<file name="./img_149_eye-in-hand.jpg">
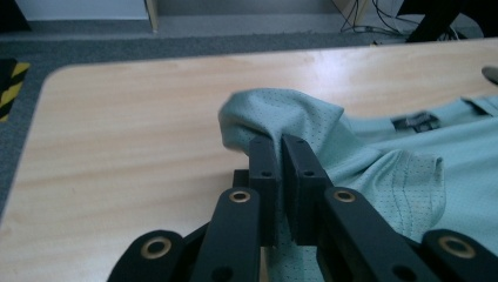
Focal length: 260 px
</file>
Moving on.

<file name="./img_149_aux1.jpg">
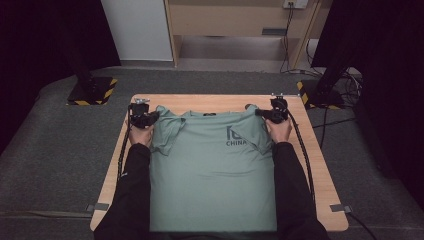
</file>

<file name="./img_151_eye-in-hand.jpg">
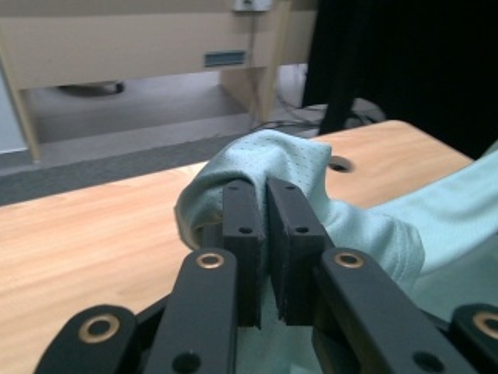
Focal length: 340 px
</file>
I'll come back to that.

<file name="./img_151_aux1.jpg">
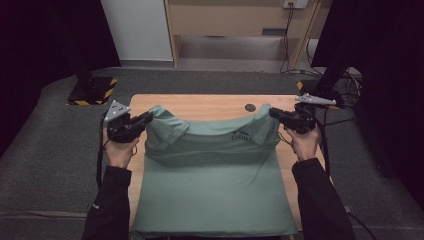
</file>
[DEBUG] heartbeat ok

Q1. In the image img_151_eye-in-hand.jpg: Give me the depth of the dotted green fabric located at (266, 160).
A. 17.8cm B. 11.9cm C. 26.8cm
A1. B

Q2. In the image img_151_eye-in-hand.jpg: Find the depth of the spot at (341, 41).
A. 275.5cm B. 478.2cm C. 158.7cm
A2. C

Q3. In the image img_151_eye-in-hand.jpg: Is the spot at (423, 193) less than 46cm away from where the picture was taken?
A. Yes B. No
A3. A

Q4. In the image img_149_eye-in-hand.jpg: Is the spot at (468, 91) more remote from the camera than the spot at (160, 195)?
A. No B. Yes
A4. B

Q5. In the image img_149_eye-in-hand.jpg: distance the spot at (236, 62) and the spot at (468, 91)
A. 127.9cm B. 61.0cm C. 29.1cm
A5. C

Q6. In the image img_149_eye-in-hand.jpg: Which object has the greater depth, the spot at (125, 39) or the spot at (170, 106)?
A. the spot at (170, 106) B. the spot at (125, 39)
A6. B

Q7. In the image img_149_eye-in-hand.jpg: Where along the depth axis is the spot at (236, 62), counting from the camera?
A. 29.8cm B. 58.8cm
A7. A

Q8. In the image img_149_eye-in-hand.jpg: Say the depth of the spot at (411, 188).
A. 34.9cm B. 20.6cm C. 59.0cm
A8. B

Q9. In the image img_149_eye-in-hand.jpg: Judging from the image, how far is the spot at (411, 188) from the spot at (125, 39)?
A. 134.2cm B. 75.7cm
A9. A

